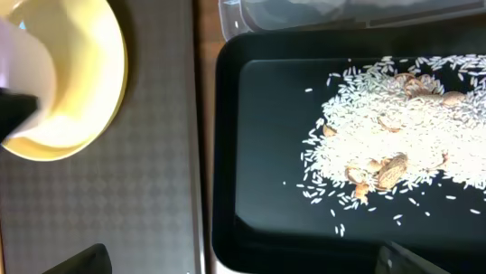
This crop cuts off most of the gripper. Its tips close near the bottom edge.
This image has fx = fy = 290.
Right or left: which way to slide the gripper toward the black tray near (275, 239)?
right
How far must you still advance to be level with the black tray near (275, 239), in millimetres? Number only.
141
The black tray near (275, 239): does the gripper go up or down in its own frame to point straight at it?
down
